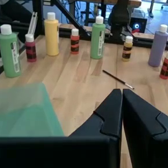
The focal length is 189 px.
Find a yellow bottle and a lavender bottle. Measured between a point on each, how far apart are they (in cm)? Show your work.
Yellow bottle: at (51, 35), depth: about 68.8 cm
Lavender bottle: at (159, 48), depth: about 70.5 cm
Gap in the image plane: about 40.1 cm
Depth gap = 70.5 - 68.8 = 1.7 cm
Total distance = sqrt(gap in the image plane^2 + depth gap^2) = sqrt(40.1^2 + 1.7^2) = 40.1 cm
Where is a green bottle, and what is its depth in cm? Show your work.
Location: (8, 50)
Edges: (5, 24), (14, 76)
Apparent size = sqrt((14 - 5)^2 + (76 - 24)^2) = 53 px
Real size: about 16.3 cm
Depth = focal length * real size / apparent size = 189 * 16.3 / 53 = 58.1 cm
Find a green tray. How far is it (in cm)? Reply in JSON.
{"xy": [5, 115], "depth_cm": 46.4}
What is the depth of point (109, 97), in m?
0.092
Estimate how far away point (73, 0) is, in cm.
180.9
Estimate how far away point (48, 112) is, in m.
0.465
